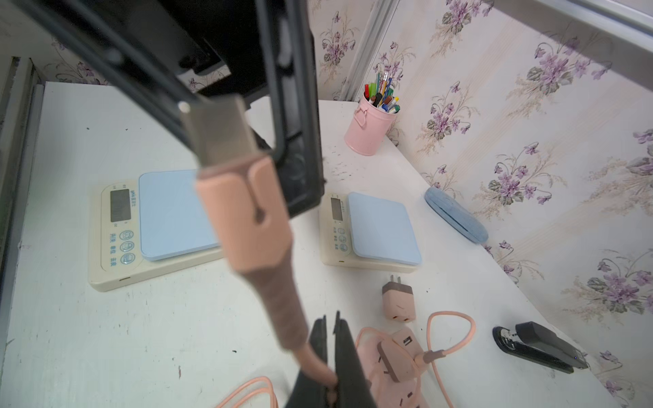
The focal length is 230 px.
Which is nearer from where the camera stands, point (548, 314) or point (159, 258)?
point (159, 258)

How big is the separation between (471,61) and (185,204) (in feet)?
2.075

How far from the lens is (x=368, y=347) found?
0.279m

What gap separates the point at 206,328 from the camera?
25.4cm

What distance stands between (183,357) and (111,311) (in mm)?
87

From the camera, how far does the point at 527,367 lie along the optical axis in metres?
0.371

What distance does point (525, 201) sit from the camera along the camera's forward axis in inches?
18.90

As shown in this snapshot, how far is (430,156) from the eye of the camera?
626 millimetres

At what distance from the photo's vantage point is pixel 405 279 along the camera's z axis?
0.393 m

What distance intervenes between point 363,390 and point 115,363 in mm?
276

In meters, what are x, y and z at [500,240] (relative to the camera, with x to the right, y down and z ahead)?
(0.393, 0.081, 0.524)

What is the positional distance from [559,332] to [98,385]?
72.3 centimetres

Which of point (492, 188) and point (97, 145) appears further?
point (492, 188)

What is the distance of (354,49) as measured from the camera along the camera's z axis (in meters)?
0.698

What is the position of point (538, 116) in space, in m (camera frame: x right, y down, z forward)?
(0.410, -0.158, 0.447)

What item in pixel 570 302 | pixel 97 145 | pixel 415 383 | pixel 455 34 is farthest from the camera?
pixel 455 34

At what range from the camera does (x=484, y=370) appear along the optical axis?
0.340 m
